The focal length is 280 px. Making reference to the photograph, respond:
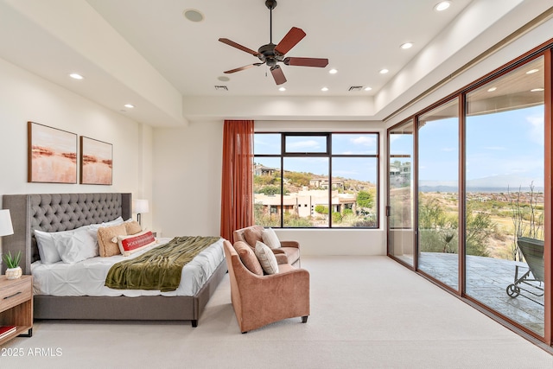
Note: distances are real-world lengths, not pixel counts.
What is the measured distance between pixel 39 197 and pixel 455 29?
480 cm

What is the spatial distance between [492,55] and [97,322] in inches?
195

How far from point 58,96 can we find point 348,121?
193 inches

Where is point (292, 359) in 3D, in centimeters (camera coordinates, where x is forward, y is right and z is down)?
(229, 13, 143)

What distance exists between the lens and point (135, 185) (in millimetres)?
5316

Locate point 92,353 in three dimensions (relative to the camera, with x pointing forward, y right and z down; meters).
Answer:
(2.38, -1.57, 1.45)

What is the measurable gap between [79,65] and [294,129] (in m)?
3.88

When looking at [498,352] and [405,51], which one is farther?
[405,51]

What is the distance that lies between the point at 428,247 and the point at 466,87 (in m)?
2.38

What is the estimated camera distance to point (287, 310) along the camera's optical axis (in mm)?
2832

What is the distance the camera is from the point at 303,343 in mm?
2512

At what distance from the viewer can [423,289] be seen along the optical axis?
3896 millimetres

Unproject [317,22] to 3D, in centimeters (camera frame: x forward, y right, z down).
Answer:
(302, 44, -175)

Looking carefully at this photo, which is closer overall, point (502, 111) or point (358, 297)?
point (502, 111)

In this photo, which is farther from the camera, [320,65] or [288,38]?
[320,65]

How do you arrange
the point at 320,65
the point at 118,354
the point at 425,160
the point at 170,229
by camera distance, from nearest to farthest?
the point at 118,354
the point at 320,65
the point at 425,160
the point at 170,229

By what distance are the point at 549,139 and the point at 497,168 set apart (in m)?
0.63

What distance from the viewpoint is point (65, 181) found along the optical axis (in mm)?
3561

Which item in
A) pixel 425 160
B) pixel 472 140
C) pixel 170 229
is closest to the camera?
pixel 472 140

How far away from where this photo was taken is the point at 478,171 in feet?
10.8

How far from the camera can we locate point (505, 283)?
2967mm

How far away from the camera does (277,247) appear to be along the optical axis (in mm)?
4336

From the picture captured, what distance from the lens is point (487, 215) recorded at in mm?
3148
